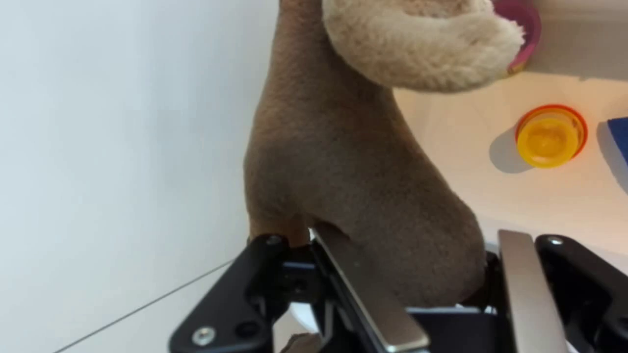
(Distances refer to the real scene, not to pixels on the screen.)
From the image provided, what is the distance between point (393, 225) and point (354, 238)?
1.3 cm

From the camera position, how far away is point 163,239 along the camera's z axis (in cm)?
59.9

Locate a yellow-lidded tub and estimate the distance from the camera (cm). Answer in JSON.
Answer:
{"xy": [547, 142], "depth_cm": 28.9}

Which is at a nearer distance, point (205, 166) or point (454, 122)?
point (454, 122)

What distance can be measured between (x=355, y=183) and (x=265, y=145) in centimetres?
3.2

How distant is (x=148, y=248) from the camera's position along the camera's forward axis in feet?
1.910

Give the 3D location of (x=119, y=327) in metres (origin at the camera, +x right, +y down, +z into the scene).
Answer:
(-0.313, 0.238, 0.576)

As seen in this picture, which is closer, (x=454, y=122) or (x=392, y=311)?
(x=392, y=311)

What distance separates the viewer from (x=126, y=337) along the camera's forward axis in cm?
58.9

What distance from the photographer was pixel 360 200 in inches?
4.40

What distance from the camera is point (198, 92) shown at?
0.579m

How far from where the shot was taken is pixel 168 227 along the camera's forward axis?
1.961ft

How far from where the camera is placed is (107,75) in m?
0.471

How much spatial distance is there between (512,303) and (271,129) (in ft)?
0.271

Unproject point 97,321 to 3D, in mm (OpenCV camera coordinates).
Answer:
(-331, 217, 546)

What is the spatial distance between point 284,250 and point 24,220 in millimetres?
471

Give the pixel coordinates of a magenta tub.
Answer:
[528, 25]

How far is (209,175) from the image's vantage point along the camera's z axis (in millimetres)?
634

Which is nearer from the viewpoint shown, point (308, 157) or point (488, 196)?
point (308, 157)
